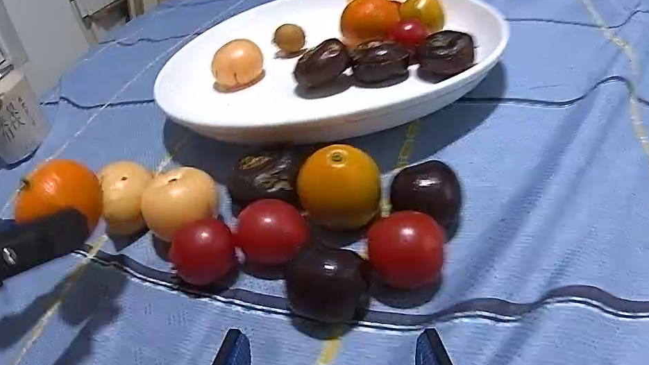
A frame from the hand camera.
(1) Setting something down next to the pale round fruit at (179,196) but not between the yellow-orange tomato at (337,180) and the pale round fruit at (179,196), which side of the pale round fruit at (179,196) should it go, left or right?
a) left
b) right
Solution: a) left
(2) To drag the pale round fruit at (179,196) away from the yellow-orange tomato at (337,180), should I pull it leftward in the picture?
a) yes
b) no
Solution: a) yes
